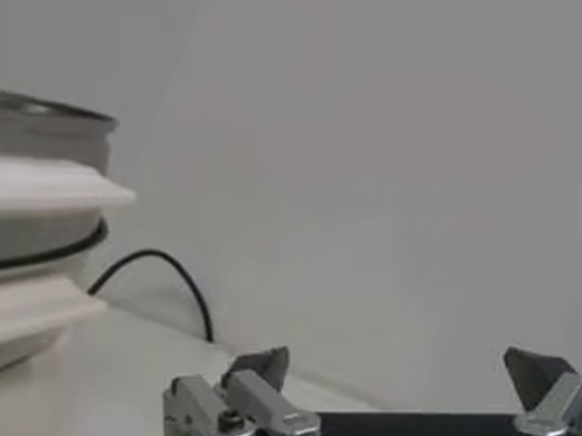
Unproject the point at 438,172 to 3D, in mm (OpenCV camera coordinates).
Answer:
(135, -41, 505)

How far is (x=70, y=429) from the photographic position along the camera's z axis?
1.385 ft

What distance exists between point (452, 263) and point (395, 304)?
6.8 cm

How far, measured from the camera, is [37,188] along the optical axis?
0.834ft

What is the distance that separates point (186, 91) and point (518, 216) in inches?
14.61

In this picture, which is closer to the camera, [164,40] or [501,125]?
[501,125]

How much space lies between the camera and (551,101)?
1.486 feet

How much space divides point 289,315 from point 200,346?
10.0cm

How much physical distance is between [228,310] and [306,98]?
23.5 cm

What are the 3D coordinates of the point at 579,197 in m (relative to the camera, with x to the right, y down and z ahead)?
(0.239, -0.018, 0.443)

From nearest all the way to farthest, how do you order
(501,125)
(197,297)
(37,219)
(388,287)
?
(37,219) → (501,125) → (388,287) → (197,297)

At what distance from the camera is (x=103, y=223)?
370 mm

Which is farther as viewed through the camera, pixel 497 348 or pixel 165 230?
pixel 165 230

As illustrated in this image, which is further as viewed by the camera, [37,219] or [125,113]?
[125,113]

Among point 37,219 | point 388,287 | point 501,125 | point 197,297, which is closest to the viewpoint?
point 37,219

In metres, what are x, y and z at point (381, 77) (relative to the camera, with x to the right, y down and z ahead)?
(0.086, -0.132, 0.528)

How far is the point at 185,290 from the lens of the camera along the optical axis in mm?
640

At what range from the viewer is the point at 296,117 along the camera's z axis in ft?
1.880

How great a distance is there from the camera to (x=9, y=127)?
268 millimetres

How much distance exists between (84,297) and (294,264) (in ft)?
0.959

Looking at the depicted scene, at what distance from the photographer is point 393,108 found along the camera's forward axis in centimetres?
52.3

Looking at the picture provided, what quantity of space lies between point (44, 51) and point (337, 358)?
504mm

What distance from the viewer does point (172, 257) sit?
643mm
